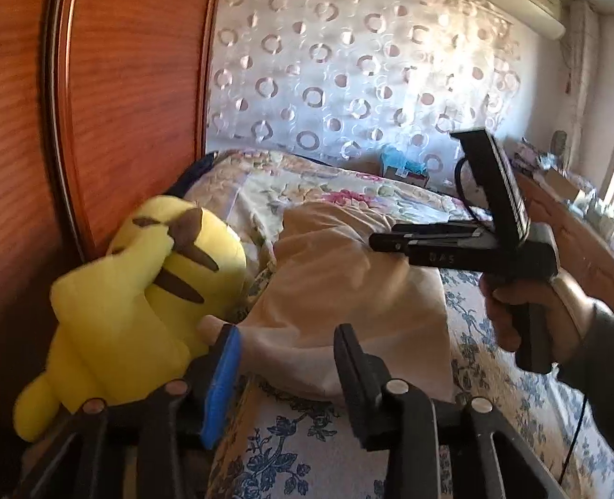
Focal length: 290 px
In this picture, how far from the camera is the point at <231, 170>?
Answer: 1.054 meters
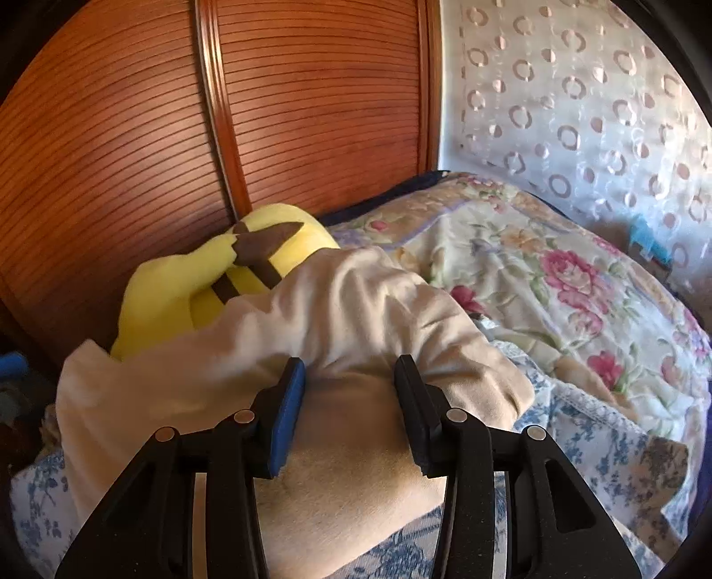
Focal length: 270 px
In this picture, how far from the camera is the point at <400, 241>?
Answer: 0.636 meters
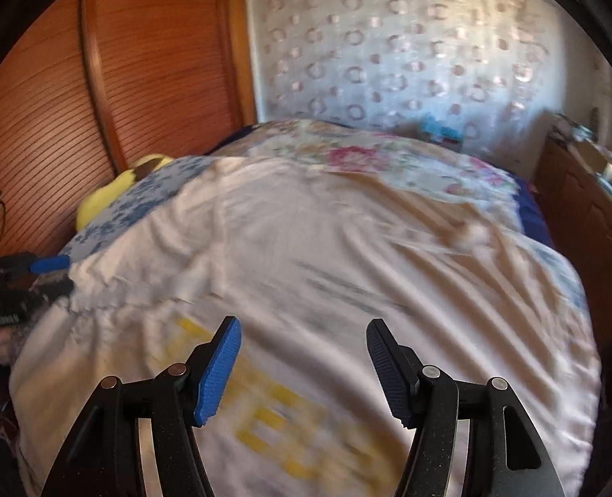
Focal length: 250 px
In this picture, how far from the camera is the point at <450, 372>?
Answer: 0.129 meters
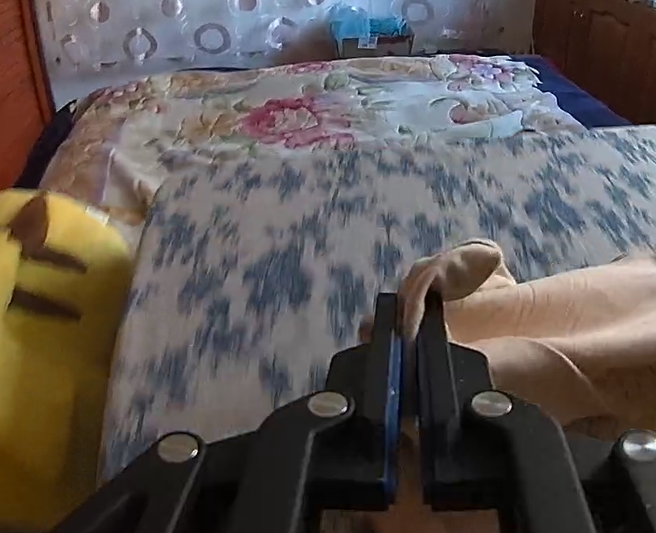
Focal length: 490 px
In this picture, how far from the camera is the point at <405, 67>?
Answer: 1.351 meters
